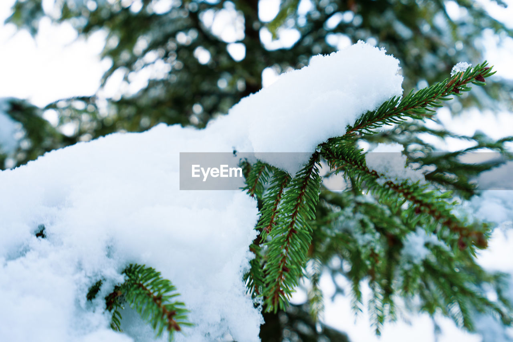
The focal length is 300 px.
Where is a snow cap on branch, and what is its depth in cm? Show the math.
Location: (313, 102)
Edges: (235, 142), (398, 61)
Size in pixels = sqrt((398 - 235)^2 + (142 - 61)^2) = 182 px
True size ≈ 15.3 cm
Depth = focal length * true size / size in pixels = 300 * 15.3 / 182 = 25.2 cm
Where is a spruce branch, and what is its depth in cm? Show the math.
Location: (410, 195)
Edges: (324, 148), (485, 239)
Size in pixels = sqrt((485 - 324)^2 + (239 - 148)^2) = 185 px
True size ≈ 12.8 cm
Depth = focal length * true size / size in pixels = 300 * 12.8 / 185 = 20.8 cm
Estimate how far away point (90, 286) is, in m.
0.23
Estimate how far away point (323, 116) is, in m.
0.24
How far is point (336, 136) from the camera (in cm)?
25.2
